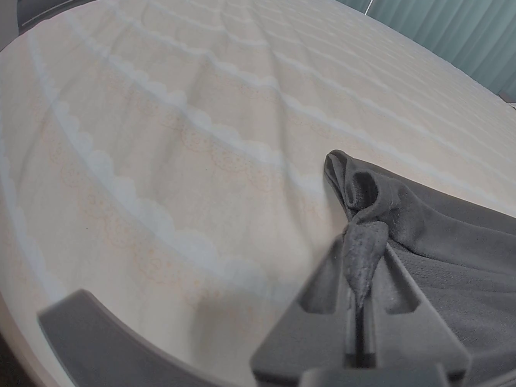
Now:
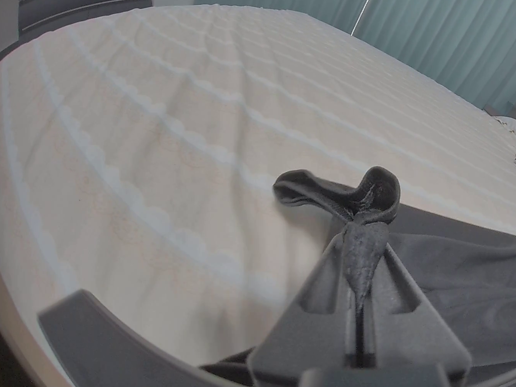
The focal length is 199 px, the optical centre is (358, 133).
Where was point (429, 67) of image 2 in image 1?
[445, 50]
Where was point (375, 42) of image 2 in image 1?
[390, 22]
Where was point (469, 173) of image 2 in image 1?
[500, 164]
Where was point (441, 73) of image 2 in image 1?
[457, 56]
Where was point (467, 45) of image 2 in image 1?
[484, 28]
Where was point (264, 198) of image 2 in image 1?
[321, 205]
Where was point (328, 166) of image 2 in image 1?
[379, 161]
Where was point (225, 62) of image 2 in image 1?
[248, 42]
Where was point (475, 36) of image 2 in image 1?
[493, 19]
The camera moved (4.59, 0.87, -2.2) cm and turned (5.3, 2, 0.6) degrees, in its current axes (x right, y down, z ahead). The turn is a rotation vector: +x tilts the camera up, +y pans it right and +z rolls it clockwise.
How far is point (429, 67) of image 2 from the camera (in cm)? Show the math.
Match in image 1: (445, 50)
Lens distortion: too large to triangulate
Depth by eye ≈ 155.0 cm
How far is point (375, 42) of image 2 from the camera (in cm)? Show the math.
Match in image 1: (390, 22)
Lens distortion: too large to triangulate
Depth by eye ≈ 150.7 cm
